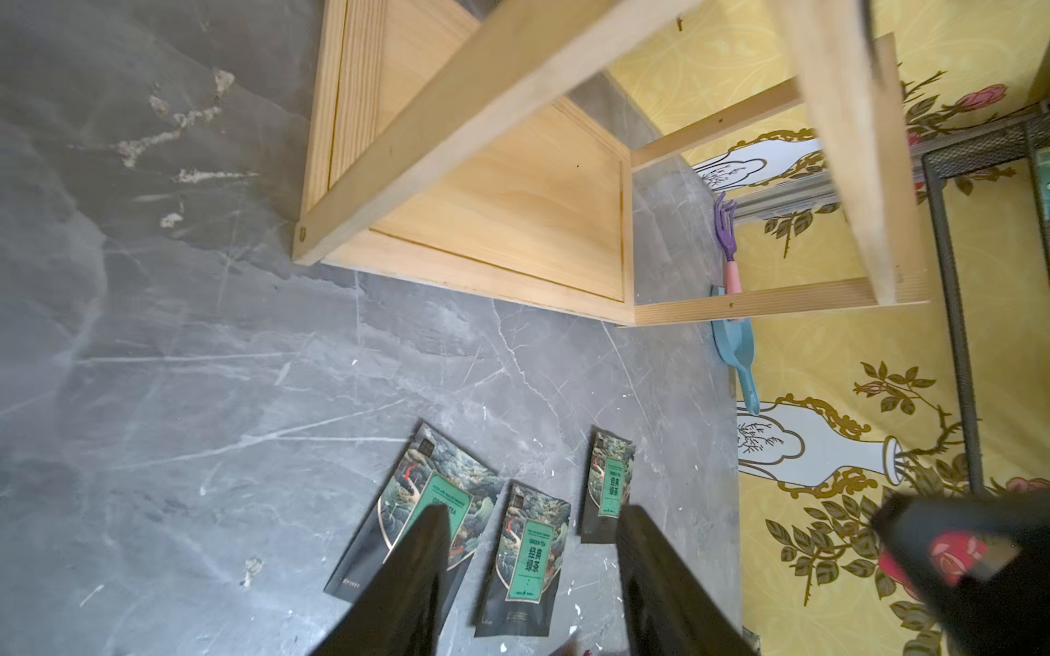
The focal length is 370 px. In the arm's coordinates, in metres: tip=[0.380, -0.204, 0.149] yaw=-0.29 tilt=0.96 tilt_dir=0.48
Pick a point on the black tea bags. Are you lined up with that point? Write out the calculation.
Black tea bags: pixel (528, 551)
Spot straight below the gripper: (336, 448)
Gap right in the image ~ 0.144 m
Gap up in the image ~ -0.091 m
Image right, in the arm's axes = (cos(yaw), sin(yaw)) = (cos(-0.29), sin(-0.29)) = (0.958, -0.286)
Image up, in the arm's axes = (-sin(yaw), cos(yaw)) = (0.286, 0.958)
Move = gap right * image right + gap up * image up = 0.144 * (0.958, -0.286) + (-0.091) * (0.286, 0.958) = (0.112, -0.128) m
Target = tip + move = (0.380, -0.204) + (0.112, -0.128) = (0.492, -0.332) m
Distance to move = sqrt(0.112**2 + (-0.128)**2) = 0.170 m
Lined up (within 0.02 m)? 0.170 >= 0.02, so no
